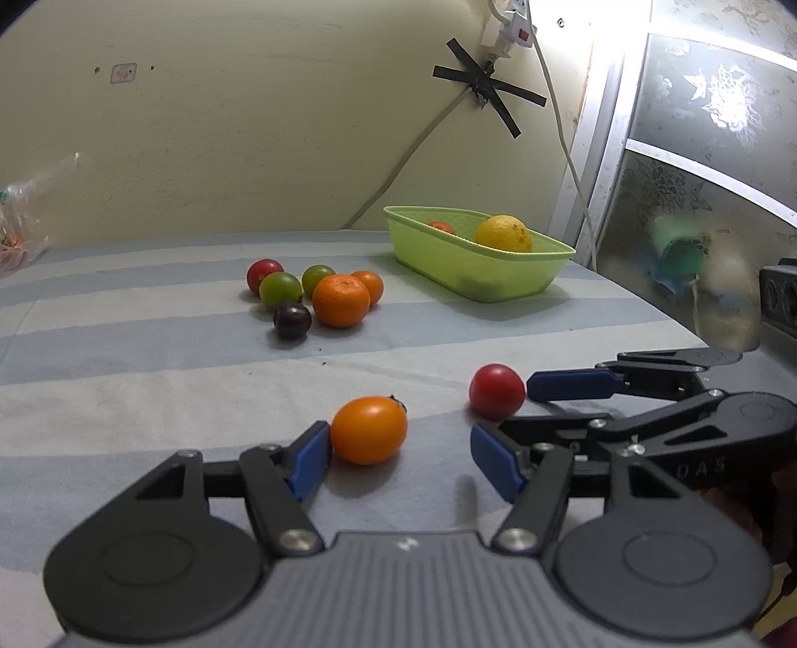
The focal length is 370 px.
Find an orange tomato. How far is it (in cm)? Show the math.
Location: (369, 428)
Endpoints: (330, 430), (406, 430)
Span in pixels = 406 − 330 = 76 px
True span ≈ 3.2 cm
Depth = focal length × true span ÷ span in pixels = 370 × 3.2 ÷ 76 = 15.6 cm
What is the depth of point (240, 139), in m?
0.381
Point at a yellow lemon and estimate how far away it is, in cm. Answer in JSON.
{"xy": [499, 233], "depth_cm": 37.3}
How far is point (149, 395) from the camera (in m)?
0.163
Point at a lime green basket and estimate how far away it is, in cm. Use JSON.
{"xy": [468, 268], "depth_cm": 32.0}
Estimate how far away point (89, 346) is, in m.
0.179
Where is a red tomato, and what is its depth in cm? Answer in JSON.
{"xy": [496, 392], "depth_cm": 18.8}
